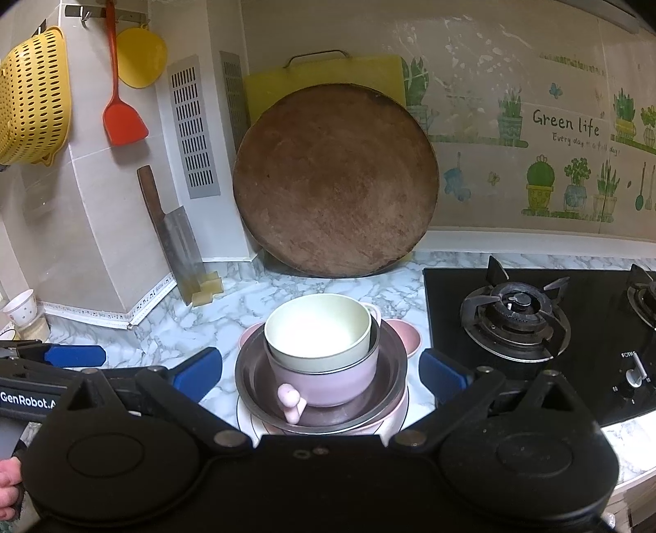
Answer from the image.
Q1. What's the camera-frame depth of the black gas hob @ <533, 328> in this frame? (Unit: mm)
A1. About 374 millimetres.

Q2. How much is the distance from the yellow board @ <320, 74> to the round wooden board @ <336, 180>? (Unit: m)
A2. About 0.234 metres.

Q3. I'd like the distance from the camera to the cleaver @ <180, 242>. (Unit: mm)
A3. About 585 millimetres.

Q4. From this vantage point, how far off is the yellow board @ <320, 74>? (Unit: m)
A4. About 0.506 metres.

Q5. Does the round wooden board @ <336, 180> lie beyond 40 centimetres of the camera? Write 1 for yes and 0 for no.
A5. 1

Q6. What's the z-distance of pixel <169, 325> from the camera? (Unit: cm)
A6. About 55.2 centimetres.

